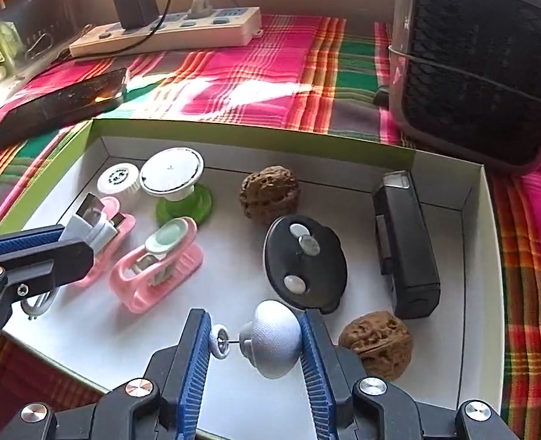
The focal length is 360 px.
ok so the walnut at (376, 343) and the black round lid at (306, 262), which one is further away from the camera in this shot black round lid
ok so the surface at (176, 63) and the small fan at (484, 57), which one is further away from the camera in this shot surface at (176, 63)
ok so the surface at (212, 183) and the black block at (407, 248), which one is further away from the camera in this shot surface at (212, 183)
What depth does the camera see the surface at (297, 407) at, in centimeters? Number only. 12.5
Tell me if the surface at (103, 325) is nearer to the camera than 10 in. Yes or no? Yes
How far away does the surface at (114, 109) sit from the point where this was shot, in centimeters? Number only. 28.4
